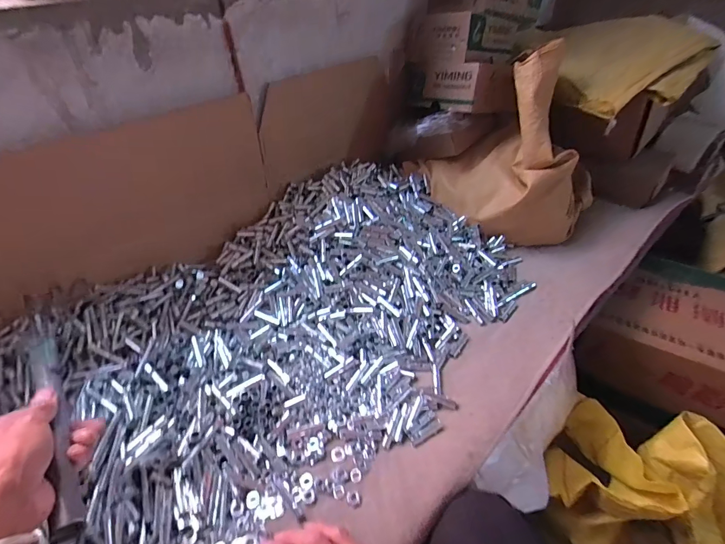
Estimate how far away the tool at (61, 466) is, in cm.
32.8
